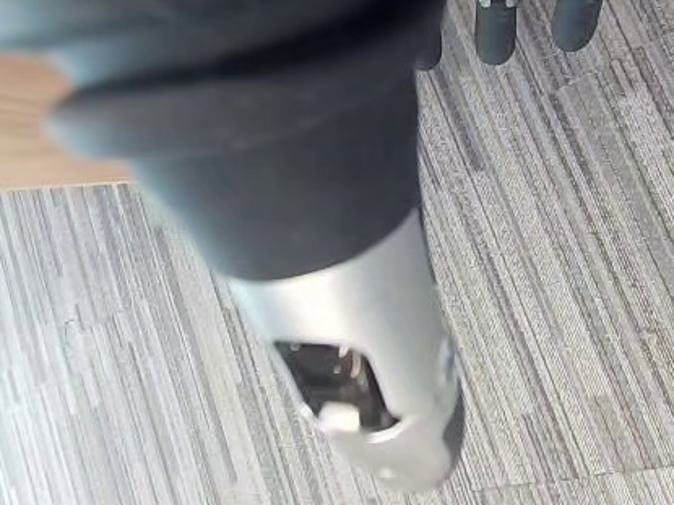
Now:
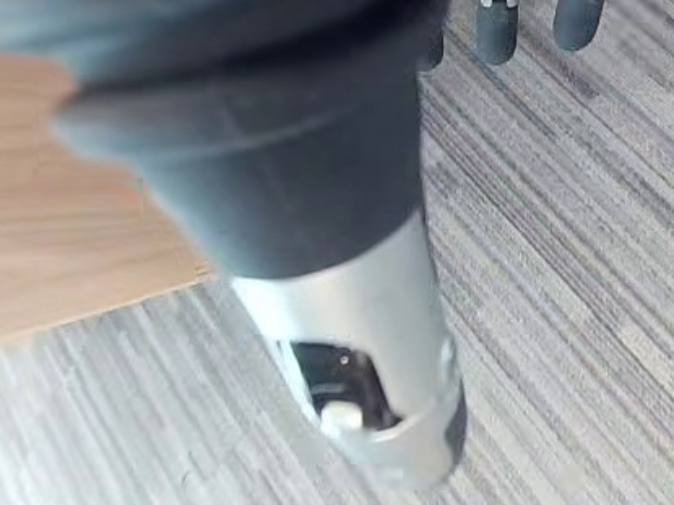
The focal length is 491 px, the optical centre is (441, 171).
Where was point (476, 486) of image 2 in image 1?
[287, 426]
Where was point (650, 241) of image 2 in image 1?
[474, 302]
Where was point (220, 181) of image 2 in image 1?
on the gripper
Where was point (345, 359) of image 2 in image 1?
on the gripper
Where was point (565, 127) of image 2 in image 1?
[447, 183]
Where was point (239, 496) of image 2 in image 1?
[107, 358]
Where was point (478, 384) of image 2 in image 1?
hidden
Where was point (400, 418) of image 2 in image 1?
on the gripper
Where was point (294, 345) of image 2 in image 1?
on the gripper
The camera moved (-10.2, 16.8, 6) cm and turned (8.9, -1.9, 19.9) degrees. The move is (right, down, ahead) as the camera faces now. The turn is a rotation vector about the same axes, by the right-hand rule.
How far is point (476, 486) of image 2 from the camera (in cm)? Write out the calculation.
In image 1: (287, 426)
Lens distortion: small
With the camera's turn undone = (287, 426) rotated by (-8.9, 1.9, -19.9) degrees = (408, 569)
Disparity in y = 569 - 486 = 83 px
Pixels from centre = 569 - 171 = 398 px
Depth = (focal length * move down - pixels from centre * move ahead) / disparity = (491 * 16.8 - 398 * 6) / 83 = (8248.8 - 2388) / 83 = 5860.8 / 83 = 70.6 cm
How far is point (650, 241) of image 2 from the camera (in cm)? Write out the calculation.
In image 1: (474, 302)
Lens distortion: small
With the camera's turn undone = (474, 302) rotated by (-8.9, 1.9, -19.9) degrees = (551, 364)
Disparity in y = 364 - 241 = 123 px
Pixels from centre = 364 - 171 = 193 px
Depth = (focal length * move down - pixels from centre * move ahead) / disparity = (491 * 16.8 - 193 * 6) / 123 = (8248.8 - 1158) / 123 = 7090.8 / 123 = 57.6 cm
